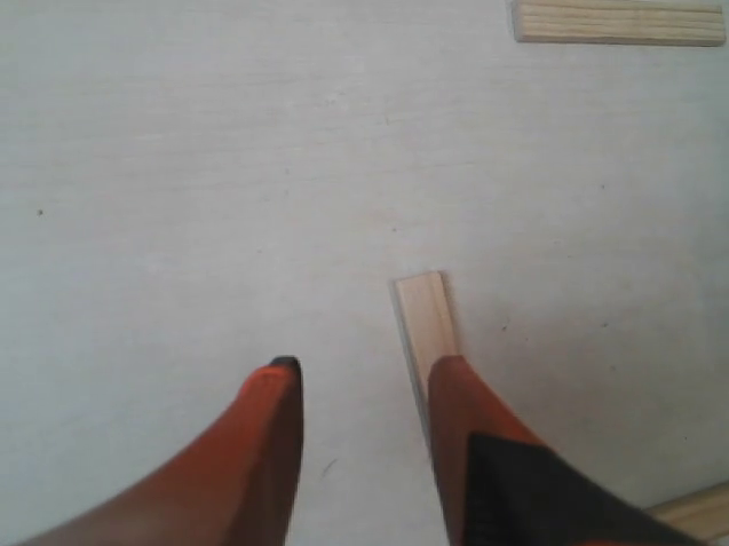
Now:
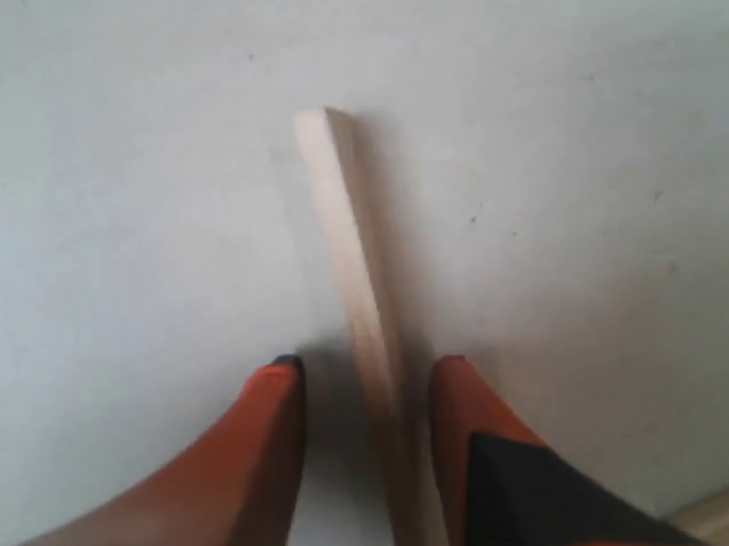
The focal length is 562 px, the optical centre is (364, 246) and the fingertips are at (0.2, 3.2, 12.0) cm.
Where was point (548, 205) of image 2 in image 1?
[544, 324]
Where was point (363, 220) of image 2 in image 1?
[446, 321]
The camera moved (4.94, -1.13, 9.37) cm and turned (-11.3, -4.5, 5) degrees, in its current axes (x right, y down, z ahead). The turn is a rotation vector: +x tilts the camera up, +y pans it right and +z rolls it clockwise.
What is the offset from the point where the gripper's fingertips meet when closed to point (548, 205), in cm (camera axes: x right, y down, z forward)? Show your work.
Match in image 1: (544, 324)
Lens distortion: small
Without the rotation = (544, 324) rotated by (11.3, 4.5, -5) degrees = (594, 195)
Disparity in x = 594 - 548 = 46 px
Pixels from centre = 594 - 364 = 230 px
Depth = (focal length · move right - pixels from centre · move ahead) / disparity = (562 · 4.94 - 230 · 9.37) / 46 = (2776.28 - 2155.1) / 46 = 621.18 / 46 = 13.5 cm
Right of the camera = (x - centre x) · depth / focal length = (548 - 364) · 13.5 / 562 = 4.4 cm
Down from the camera = (y - centre y) · depth / focal length = (205 - 246) · 13.5 / 562 = -1.0 cm
Offset = (right, down, depth) - fingertips = (4.4, -1.0, 13.5) - (0.2, 3.2, 12.0) = (4.2, -4.2, 1.5) cm
Between the fingers? no
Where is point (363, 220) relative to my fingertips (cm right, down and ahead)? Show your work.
Match in image 1: (446, 321)
Lens distortion: small
Without the rotation = (446, 321) rotated by (11.3, 4.5, -5) degrees = (493, 201)
Disparity in x = 493 - 363 = 130 px
Pixels from centre = 493 - 364 = 129 px
Depth = (focal length · move right - pixels from centre · move ahead) / disparity = (562 · 4.94 - 129 · 9.37) / 130 = (2776.28 - 1208.73) / 130 = 1567.55 / 130 = 12.1 cm
Right of the camera = (x - centre x) · depth / focal length = (363 - 364) · 12.1 / 562 = 0.0 cm
Down from the camera = (y - centre y) · depth / focal length = (220 - 246) · 12.1 / 562 = -0.6 cm
Offset = (right, down, depth) - fingertips = (0.0, -0.6, 12.1) - (0.2, 3.2, 12.0) = (-0.2, -3.8, 0.1) cm
Between the fingers? no
